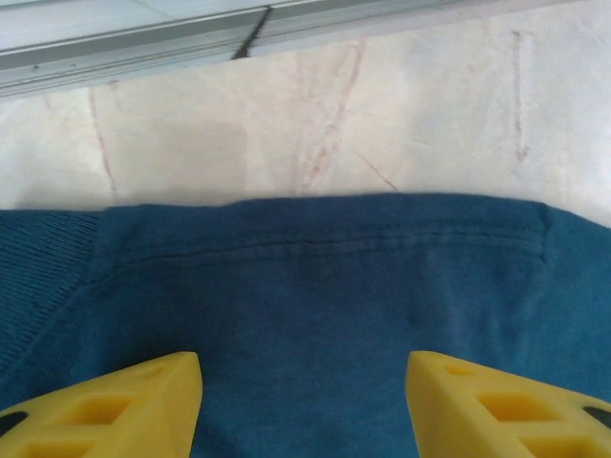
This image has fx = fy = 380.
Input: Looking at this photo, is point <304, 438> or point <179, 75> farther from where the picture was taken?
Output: point <304, 438>
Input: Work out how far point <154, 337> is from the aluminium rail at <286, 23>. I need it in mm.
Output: 84 mm
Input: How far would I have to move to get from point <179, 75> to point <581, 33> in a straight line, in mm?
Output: 123 mm
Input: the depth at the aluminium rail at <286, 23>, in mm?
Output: 93 mm
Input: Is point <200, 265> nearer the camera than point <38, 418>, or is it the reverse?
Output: point <38, 418>
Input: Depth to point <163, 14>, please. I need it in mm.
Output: 86 mm
